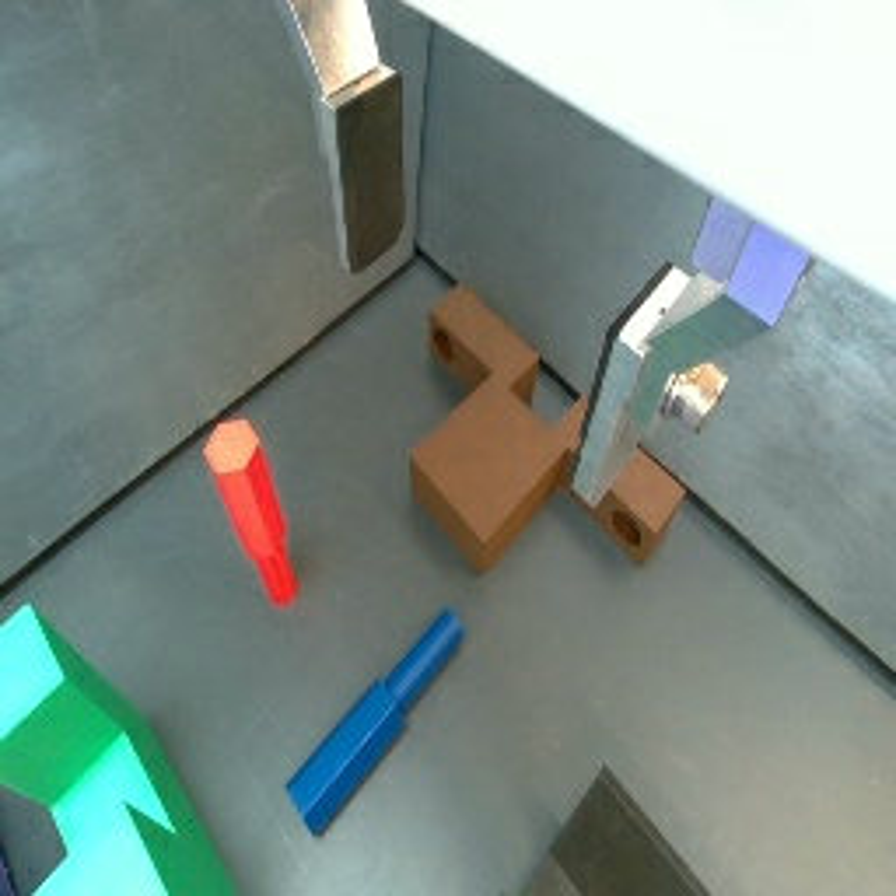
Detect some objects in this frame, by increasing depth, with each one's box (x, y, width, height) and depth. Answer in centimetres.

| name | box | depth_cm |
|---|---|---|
| green plastic block | [0, 606, 234, 290] | 19.8 |
| red hexagonal peg | [203, 420, 98, 186] | 22.3 |
| brown block | [578, 448, 108, 116] | 29.5 |
| brown block | [410, 378, 160, 192] | 30.6 |
| brown block | [430, 287, 109, 115] | 35.4 |

